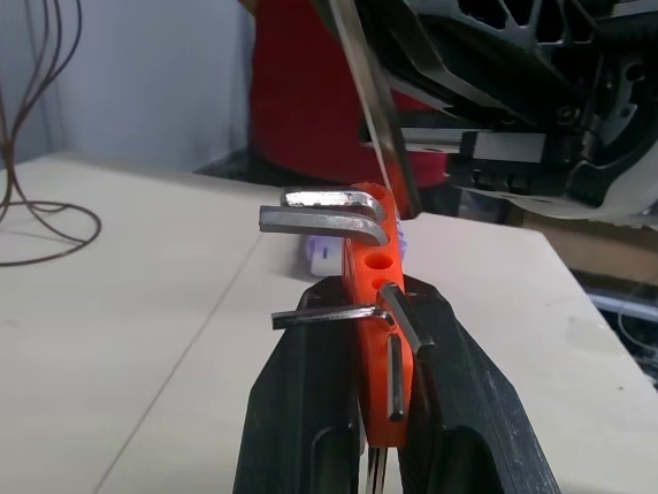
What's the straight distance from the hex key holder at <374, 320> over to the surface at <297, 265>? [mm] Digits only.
408

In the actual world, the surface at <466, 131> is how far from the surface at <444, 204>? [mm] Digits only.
634

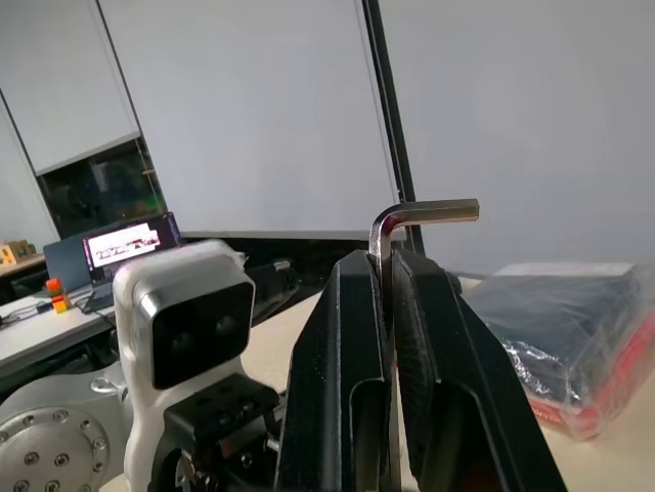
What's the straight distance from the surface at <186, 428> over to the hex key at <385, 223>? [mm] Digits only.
109

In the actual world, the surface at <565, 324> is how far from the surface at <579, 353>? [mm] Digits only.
32

